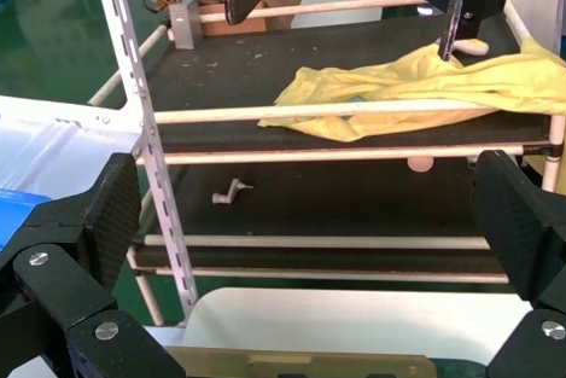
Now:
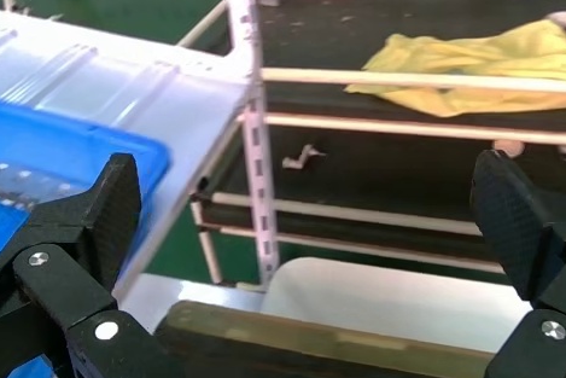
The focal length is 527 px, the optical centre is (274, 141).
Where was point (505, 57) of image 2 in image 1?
[400, 81]
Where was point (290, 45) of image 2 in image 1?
[206, 86]
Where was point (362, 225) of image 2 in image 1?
[291, 250]
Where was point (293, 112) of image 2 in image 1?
[211, 151]
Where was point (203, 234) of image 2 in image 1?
[139, 278]
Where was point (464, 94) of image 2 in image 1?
[364, 119]
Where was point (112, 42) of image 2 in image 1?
[13, 105]
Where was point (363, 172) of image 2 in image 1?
[289, 199]
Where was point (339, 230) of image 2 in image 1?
[270, 258]
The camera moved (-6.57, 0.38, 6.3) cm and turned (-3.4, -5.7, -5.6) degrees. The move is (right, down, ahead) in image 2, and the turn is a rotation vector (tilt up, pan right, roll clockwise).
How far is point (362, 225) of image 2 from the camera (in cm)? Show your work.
In image 1: (291, 250)
Lens distortion: small
Without the rotation = (291, 250) rotated by (3.4, 5.7, 5.6) degrees = (334, 222)
Disparity in x = 334 - 362 = -28 px
Pixels from centre = 334 - 274 = 60 px
Depth = (focal length * move right - pixels from centre * move ahead) / disparity = (527 * (-6.57) - 60 * 6.3) / (-28) = (-3462.39 - 378) / (-28) = -3840.39 / (-28) = 137.2 cm
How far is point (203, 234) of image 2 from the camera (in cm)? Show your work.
In image 1: (139, 278)
Lens distortion: small
Without the rotation = (139, 278) rotated by (3.4, 5.7, 5.6) degrees = (184, 232)
Disparity in x = 184 - 203 = -19 px
Pixels from centre = 184 - 274 = -90 px
Depth = (focal length * move right - pixels from centre * move ahead) / disparity = (527 * (-6.57) - (-90) * 6.3) / (-19) = (-3462.39 - (-567)) / (-19) = -2895.39 / (-19) = 152.4 cm
